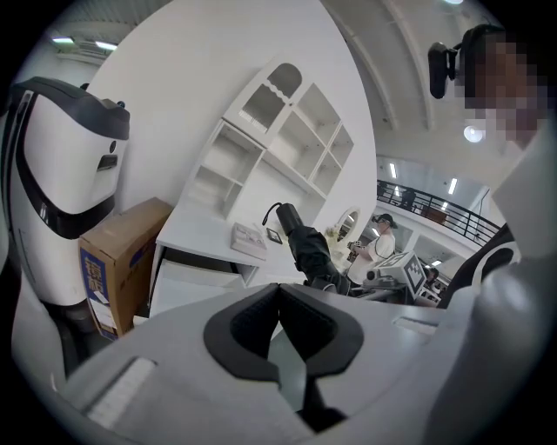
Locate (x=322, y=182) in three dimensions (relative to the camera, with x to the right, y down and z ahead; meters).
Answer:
(0.429, -0.378, 1.230)

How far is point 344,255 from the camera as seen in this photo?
80.52 inches

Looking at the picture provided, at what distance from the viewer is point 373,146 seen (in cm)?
169.2

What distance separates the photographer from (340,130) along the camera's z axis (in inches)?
39.44

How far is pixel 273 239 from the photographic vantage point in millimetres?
980

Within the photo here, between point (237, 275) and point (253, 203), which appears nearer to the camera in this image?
point (237, 275)

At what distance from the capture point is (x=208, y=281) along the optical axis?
0.505 metres

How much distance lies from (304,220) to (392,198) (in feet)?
15.668

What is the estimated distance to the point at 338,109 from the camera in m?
1.118

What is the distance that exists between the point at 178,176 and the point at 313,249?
0.943 meters

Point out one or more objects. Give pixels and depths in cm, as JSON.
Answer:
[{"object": "umbrella", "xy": [309, 248], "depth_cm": 19.8}]

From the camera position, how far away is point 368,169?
1819mm

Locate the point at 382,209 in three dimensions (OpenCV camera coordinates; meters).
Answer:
(3.664, -0.399, 3.934)

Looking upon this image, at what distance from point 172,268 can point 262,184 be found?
0.859 m

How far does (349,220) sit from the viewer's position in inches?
82.70

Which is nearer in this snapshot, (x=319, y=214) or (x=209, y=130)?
(x=209, y=130)

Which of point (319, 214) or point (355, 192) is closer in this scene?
point (319, 214)

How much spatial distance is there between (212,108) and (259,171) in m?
0.571
